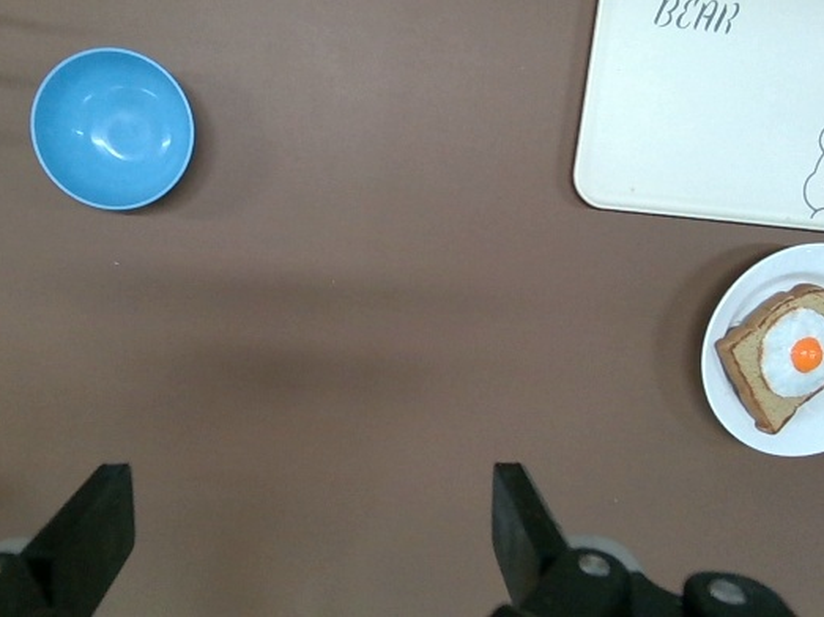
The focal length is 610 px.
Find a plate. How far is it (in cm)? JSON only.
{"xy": [818, 427], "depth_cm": 63.0}
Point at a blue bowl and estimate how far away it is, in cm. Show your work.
Location: (112, 121)
Edge pixels: (32, 129), (193, 129)
Apparent size = 193 - 32 = 161 px
Physical size: about 13.3 cm
Distance = focal length * physical size / apparent size = 610 * 13.3 / 161 = 50.4 cm
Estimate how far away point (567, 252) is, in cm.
61.0
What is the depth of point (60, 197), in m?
0.568
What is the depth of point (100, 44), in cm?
55.1
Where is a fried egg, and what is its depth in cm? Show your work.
Location: (801, 345)
Edge pixels: (801, 309), (801, 395)
Apparent size = 395 - 309 = 86 px
Physical size: about 8.8 cm
Distance = focal length * physical size / apparent size = 610 * 8.8 / 86 = 62.4 cm
